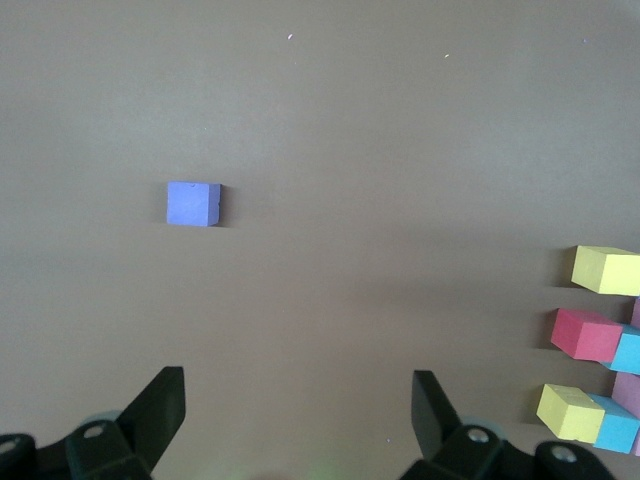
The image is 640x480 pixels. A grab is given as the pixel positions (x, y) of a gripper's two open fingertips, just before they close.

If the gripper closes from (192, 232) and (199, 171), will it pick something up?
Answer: Yes

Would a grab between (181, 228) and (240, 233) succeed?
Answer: No

